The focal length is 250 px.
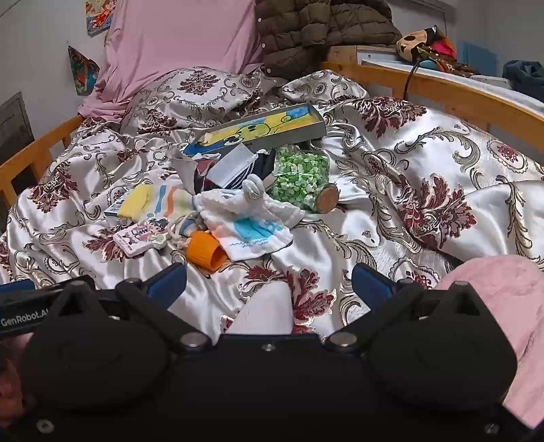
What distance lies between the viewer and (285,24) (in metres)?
0.872

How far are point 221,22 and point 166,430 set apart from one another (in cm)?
169.8

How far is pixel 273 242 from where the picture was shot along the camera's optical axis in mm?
232

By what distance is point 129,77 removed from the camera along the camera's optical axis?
3.367 feet

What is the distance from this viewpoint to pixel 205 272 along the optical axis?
206 mm

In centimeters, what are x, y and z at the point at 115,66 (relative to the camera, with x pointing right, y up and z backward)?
(-86.3, 85.3, -96.2)

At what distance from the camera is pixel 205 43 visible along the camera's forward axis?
1153 millimetres

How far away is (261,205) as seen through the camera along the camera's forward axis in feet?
0.744

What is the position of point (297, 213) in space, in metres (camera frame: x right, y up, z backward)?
(0.020, 0.012, -0.244)

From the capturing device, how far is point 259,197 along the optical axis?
0.224 m

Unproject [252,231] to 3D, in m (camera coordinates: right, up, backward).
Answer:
(-0.022, -0.006, -0.231)

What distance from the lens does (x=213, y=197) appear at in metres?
0.233

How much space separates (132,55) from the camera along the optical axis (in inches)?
39.17

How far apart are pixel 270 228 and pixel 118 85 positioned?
4.413 feet
